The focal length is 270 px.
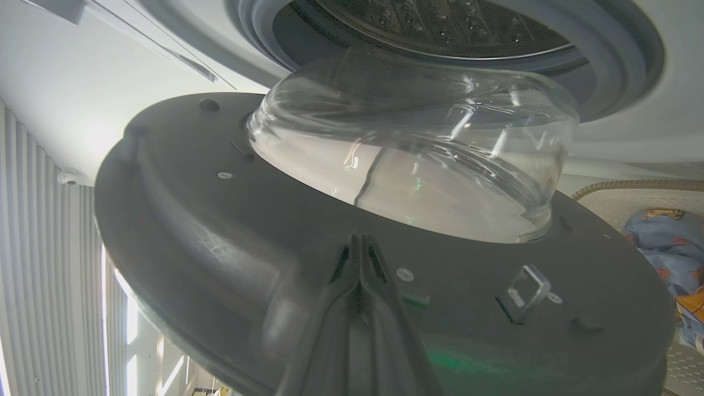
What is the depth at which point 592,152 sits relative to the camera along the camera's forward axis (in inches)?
12.56

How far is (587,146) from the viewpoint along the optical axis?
0.317 metres

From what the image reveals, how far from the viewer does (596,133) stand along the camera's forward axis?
284 mm
